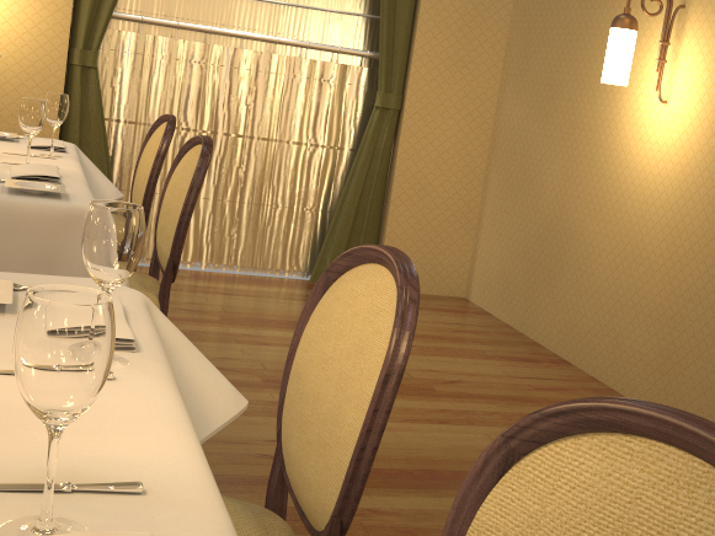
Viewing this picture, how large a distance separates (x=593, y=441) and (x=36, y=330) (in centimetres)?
53

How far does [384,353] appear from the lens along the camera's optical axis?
5.11 feet

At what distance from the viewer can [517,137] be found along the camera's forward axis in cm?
600

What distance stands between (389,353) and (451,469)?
6.97 feet

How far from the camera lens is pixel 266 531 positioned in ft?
5.66

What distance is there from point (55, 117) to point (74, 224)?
1078 millimetres

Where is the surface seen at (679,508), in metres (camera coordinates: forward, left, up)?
(0.96, -0.28, -0.21)

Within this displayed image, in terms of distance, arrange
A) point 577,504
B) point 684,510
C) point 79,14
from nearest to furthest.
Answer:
point 684,510 < point 577,504 < point 79,14

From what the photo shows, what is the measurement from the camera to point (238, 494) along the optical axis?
10.2ft

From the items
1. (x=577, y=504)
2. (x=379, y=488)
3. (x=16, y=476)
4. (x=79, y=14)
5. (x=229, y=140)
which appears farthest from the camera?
(x=229, y=140)

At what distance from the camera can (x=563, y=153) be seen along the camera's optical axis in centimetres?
549

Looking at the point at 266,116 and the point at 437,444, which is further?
the point at 266,116

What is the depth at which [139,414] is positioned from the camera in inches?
53.8

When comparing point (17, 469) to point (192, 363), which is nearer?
point (17, 469)

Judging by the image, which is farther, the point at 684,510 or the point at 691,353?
the point at 691,353

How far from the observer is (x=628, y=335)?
480 centimetres

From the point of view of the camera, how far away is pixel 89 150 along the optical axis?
572cm

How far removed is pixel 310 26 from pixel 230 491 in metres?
3.61

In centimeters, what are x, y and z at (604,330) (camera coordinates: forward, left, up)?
(498, -113, -28)

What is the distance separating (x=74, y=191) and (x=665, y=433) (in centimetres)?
249

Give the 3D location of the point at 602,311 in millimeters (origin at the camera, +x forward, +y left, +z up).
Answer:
(5013, -1124, -200)

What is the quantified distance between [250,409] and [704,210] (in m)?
1.97

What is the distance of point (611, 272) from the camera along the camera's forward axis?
4970mm
